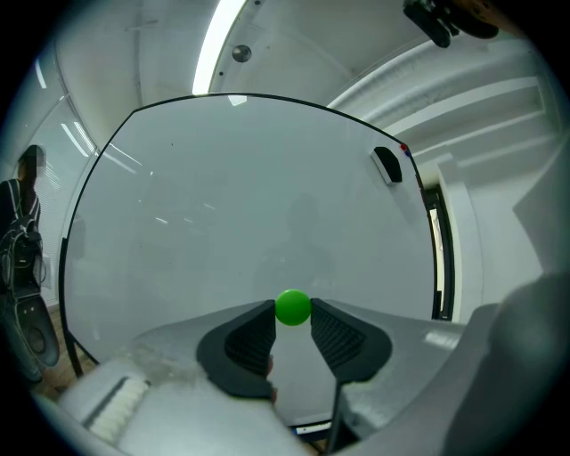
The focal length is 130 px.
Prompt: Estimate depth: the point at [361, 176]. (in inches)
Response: 11.5in

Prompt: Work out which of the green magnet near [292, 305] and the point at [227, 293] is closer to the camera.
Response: The green magnet near [292, 305]

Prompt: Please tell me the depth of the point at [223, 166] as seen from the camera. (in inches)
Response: 9.5in

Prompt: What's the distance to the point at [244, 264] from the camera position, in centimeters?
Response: 20.6cm

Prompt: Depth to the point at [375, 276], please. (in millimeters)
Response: 237mm

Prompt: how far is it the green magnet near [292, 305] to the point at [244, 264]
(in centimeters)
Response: 12.9cm

